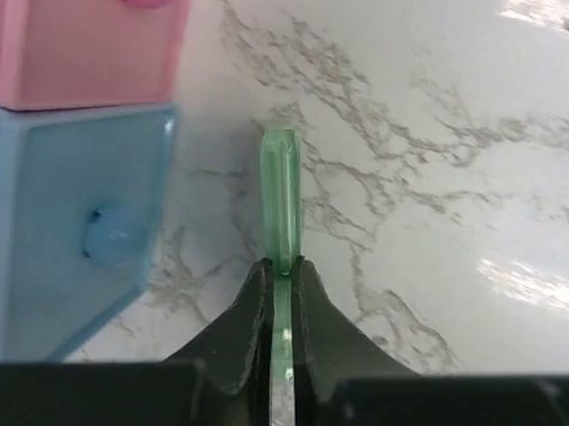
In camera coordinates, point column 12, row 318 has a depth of 121 millimetres.
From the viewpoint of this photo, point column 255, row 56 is 168 millimetres away.
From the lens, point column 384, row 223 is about 170 millimetres away.
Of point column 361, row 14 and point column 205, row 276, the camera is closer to point column 361, row 14.
